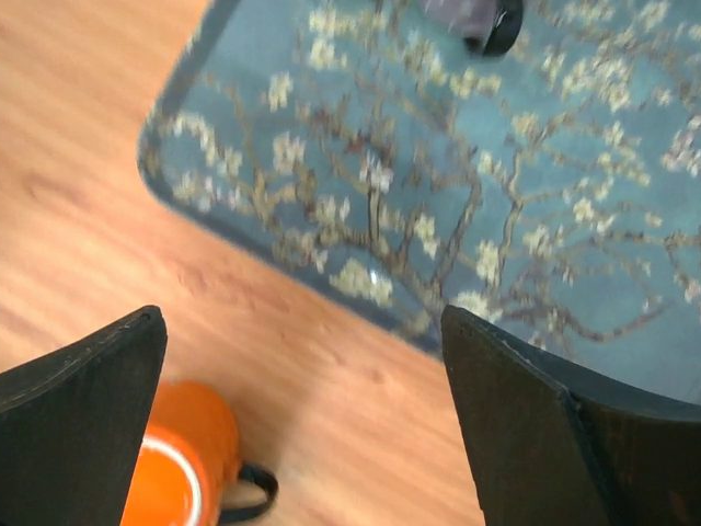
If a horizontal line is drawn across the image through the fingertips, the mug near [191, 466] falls below it.
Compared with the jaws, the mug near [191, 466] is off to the left.
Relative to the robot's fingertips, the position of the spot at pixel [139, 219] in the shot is higher.
